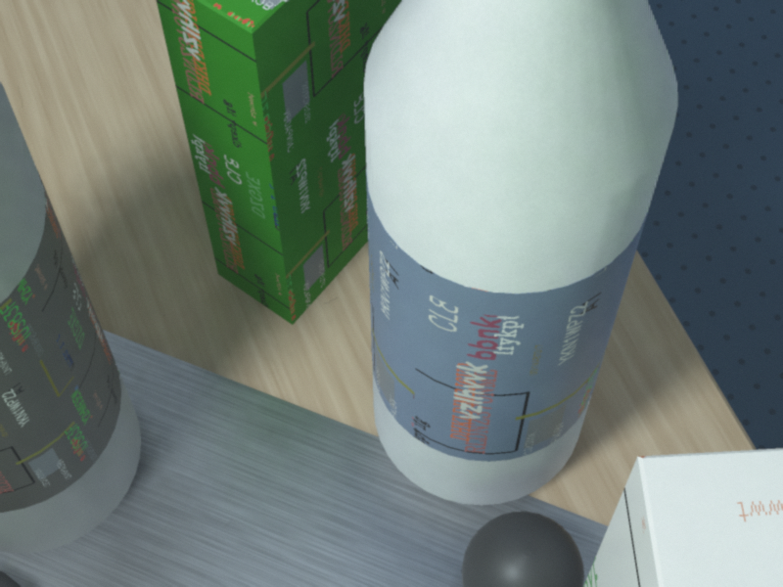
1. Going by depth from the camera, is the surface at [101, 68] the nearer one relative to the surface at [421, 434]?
Nope
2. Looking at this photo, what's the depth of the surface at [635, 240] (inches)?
13.6
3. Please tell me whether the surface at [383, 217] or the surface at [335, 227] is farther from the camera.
surface at [335, 227]
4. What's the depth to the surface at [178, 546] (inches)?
17.9
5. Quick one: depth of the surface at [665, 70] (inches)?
12.1
